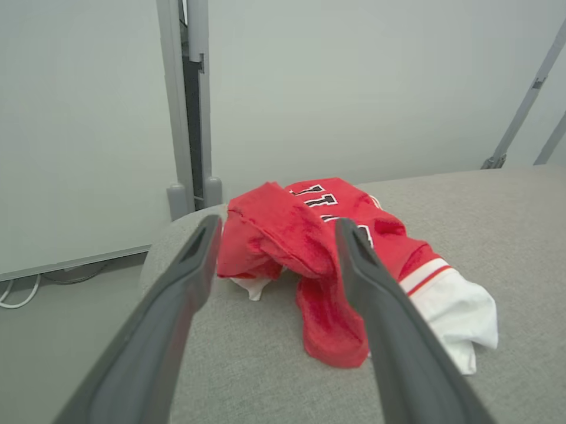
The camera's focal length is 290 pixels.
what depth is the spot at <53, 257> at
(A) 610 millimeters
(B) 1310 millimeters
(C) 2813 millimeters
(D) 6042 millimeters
(A) 610 millimeters
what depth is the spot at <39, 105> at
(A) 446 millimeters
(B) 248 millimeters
(A) 446 millimeters
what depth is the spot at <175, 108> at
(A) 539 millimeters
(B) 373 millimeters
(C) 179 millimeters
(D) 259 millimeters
(A) 539 millimeters
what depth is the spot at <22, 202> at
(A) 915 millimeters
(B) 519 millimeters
(B) 519 millimeters
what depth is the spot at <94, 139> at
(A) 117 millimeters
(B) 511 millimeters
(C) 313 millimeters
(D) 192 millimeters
(B) 511 millimeters
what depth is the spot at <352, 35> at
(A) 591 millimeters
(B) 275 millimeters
(A) 591 millimeters
